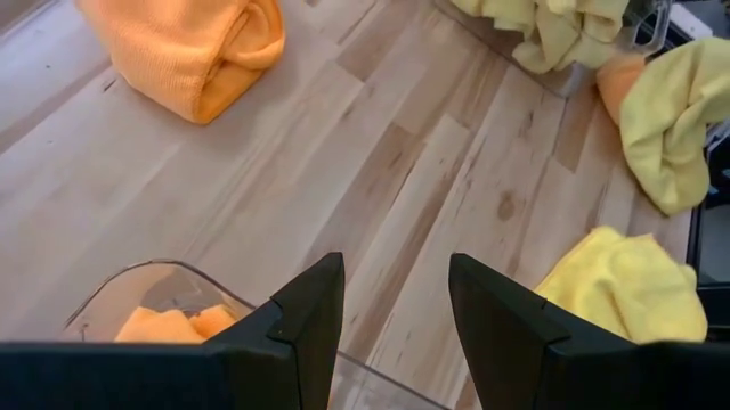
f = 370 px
<question>Would you say the point at x=403, y=124 sits under 9 inches away from the camera?
(1) Yes
(2) No</question>
<answer>2</answer>
<question>I need the depth offset of the point at x=443, y=24 relative to the point at x=348, y=309, please.
(1) 5 inches
(2) 11 inches</question>
<answer>1</answer>
<question>The point at x=301, y=42 is how far from the camera?
(1) 15 inches
(2) 7 inches
(3) 2 inches
(4) 4 inches</question>
<answer>1</answer>
